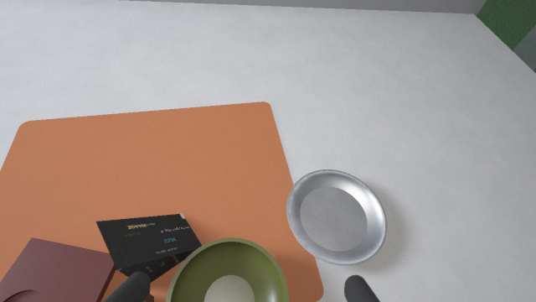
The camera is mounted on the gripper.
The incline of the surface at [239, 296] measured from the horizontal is 0°.
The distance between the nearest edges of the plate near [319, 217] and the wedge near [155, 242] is 10.9 cm.
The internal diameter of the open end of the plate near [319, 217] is 12.8 cm.
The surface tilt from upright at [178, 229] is 42°.
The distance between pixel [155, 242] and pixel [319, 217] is 20.4 cm.
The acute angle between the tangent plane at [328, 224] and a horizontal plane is 0°.
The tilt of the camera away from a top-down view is 37°.
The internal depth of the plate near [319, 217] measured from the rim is 1.4 cm.
